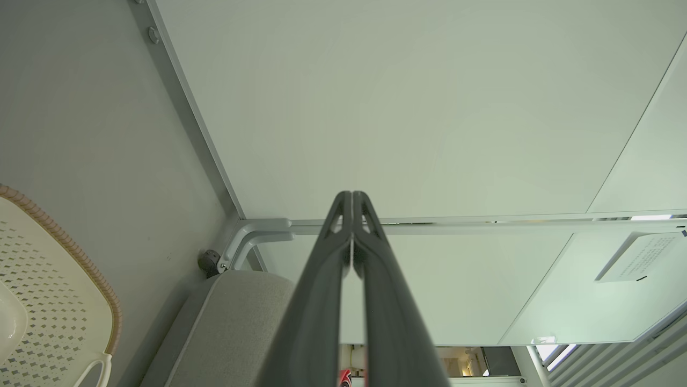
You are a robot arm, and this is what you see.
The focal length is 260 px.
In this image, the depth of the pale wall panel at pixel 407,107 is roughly sixty-two centimetres.
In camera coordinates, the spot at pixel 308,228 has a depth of ninety centimetres.
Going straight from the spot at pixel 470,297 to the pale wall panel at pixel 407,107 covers eighty-nine centimetres.
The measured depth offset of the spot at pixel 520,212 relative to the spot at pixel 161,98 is nineteen centimetres.
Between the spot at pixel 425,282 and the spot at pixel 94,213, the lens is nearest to the spot at pixel 94,213.
